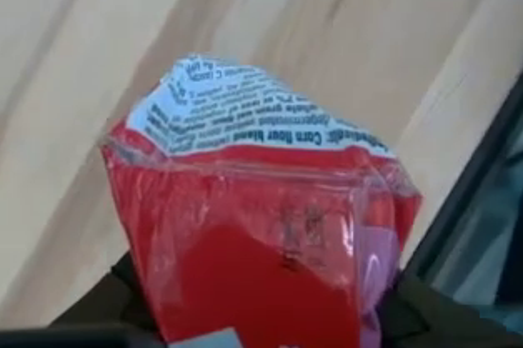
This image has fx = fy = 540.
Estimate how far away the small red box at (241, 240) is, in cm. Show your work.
Actual size ≈ 3.5 cm
Endpoints: (129, 240), (402, 240)
Size in the image = 402 - 129 = 273 px
Distance = focal length * actual size / size in the image = 540 * 3.5 / 273 = 6.9 cm
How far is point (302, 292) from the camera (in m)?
0.061
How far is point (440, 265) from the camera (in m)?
0.307
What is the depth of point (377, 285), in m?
0.065
